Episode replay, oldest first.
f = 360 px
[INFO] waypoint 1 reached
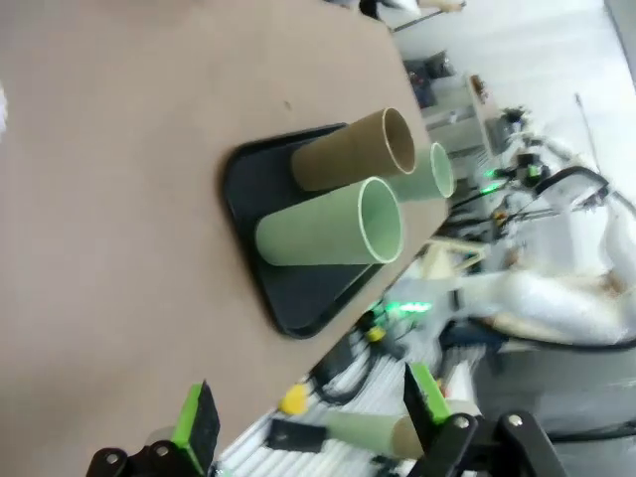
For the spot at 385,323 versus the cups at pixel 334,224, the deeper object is the spot at 385,323.
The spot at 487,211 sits 2120mm from the camera.
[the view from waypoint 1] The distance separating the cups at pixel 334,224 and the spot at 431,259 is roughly 1149mm.
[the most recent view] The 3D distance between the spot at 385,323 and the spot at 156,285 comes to 638mm.
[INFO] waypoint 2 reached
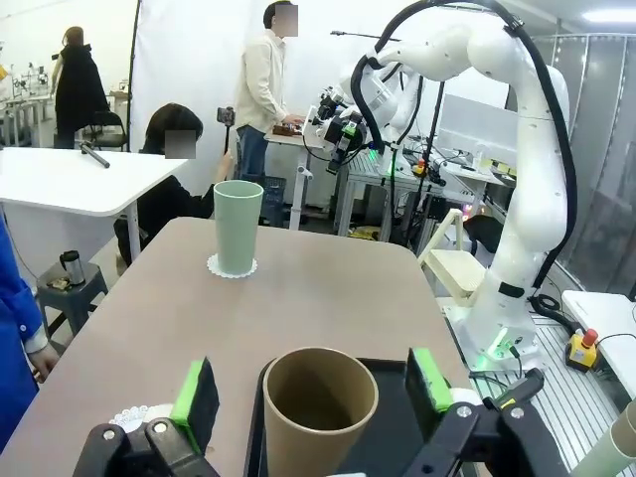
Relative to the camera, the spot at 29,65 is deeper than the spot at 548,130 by 2797mm.
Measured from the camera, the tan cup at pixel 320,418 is 323mm away.
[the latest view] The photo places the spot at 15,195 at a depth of 833mm.
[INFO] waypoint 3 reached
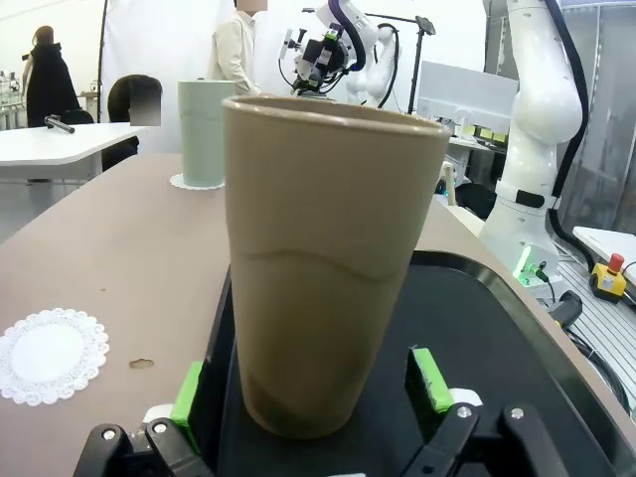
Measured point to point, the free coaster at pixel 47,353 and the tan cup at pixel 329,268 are 209mm apart.
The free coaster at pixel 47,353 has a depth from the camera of 188mm.
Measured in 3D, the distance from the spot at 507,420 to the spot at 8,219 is 2072mm.
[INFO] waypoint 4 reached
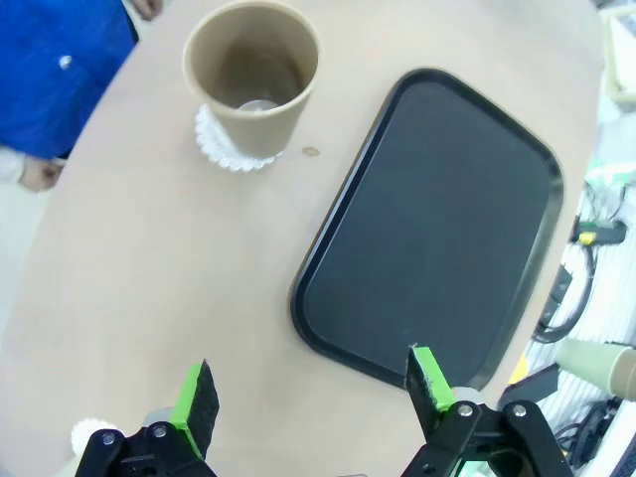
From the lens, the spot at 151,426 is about 88mm away.
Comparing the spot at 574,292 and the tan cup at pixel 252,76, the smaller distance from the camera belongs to the tan cup at pixel 252,76.
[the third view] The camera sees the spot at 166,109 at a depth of 2318mm.
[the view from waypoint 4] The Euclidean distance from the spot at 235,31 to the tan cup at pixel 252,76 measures 74mm.
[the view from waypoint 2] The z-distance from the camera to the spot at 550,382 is 672mm.
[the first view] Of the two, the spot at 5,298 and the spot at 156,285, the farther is the spot at 156,285.
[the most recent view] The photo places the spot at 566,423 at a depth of 585mm.
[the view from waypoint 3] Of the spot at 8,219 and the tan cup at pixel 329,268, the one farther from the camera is the spot at 8,219.
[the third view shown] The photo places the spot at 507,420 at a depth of 85mm.
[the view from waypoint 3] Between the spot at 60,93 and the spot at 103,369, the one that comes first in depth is the spot at 103,369.
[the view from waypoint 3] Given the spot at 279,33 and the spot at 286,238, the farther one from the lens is the spot at 279,33.
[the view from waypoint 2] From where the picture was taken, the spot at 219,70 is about 2389mm away.
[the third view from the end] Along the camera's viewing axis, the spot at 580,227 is 2838mm out.
